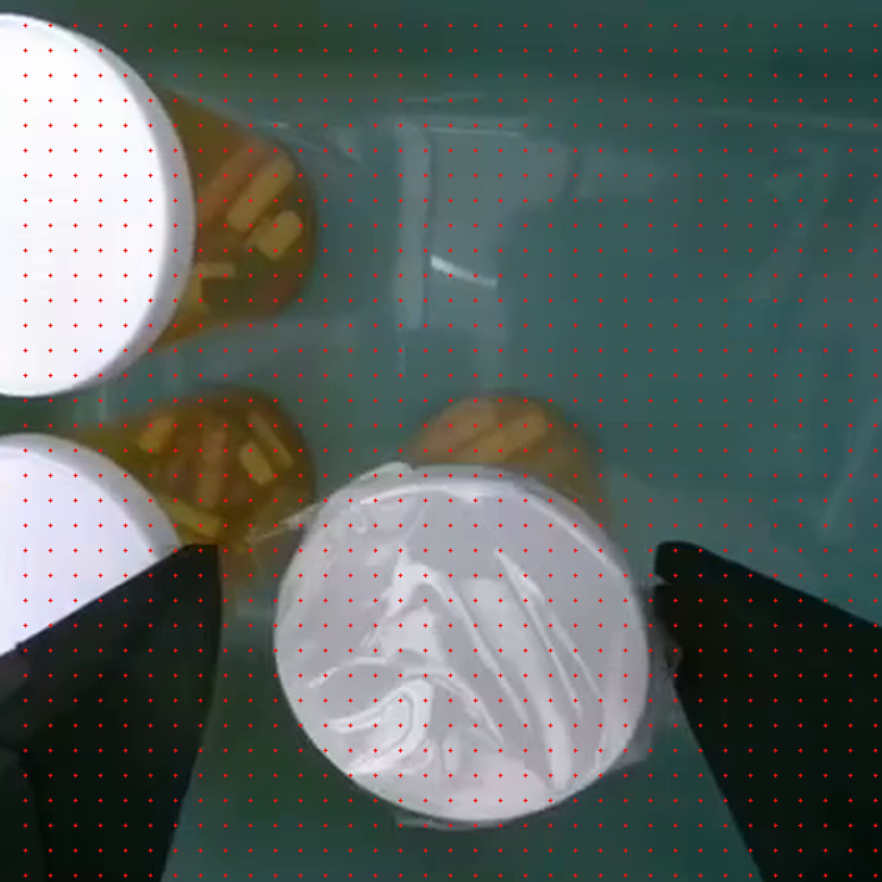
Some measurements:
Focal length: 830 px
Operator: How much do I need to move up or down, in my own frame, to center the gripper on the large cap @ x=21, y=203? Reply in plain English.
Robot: Moving 48 millimetres up aligns it.
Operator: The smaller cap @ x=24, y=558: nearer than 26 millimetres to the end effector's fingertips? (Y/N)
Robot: N
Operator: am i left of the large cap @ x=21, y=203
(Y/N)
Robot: N
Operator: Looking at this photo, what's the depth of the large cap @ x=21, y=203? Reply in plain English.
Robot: About 96 millimetres from the camera.
